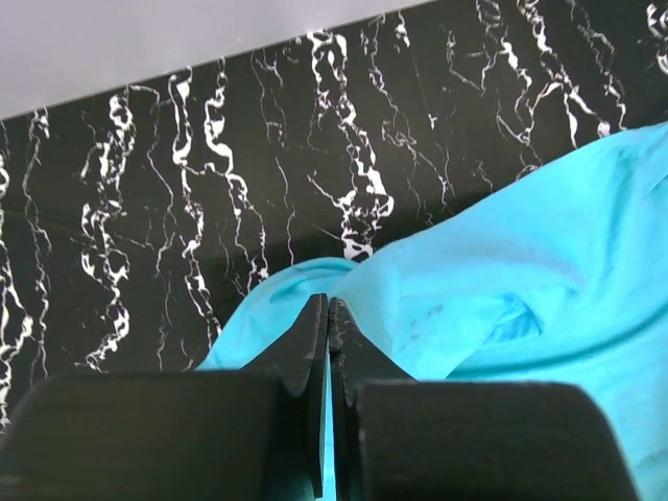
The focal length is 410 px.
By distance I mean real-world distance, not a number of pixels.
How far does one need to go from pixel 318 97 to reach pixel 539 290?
11.07 inches

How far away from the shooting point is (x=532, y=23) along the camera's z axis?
404 mm

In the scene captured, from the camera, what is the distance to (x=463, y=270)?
0.347 meters

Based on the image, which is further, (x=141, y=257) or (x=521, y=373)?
(x=141, y=257)

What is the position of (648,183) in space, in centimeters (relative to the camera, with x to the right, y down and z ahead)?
(27.2, -6.2, 35.0)

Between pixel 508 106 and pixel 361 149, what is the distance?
149 millimetres

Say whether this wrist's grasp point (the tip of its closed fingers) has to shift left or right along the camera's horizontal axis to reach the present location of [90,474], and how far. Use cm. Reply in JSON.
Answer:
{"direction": "left", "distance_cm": 1.6}

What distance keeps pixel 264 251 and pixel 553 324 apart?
270 mm

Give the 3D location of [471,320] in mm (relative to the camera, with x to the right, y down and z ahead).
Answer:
(115, 57, 345)

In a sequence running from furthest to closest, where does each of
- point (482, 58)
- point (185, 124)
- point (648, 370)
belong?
point (185, 124) > point (482, 58) > point (648, 370)

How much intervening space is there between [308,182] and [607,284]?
28.8cm

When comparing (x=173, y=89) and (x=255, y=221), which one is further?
(x=173, y=89)

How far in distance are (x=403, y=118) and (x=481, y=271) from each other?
0.172 metres

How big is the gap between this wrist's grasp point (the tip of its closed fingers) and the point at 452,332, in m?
0.225

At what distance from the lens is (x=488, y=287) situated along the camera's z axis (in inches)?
13.54

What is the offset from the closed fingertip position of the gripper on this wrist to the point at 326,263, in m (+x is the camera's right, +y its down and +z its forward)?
(-0.007, -0.011, 0.238)

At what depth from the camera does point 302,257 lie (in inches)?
15.58

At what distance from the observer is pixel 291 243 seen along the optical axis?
399mm

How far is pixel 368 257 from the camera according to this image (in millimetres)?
387

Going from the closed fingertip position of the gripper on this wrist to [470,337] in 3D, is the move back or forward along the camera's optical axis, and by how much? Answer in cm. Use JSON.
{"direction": "forward", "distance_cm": 19.4}

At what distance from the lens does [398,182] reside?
396mm

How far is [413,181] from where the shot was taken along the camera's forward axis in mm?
394

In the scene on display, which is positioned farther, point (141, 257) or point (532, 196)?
point (141, 257)

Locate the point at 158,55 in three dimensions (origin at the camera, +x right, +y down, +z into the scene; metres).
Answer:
(-0.185, -0.207, 0.420)

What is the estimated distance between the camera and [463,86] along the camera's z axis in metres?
0.403

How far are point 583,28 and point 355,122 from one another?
24.3 cm

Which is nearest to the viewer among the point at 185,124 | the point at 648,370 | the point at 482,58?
the point at 648,370
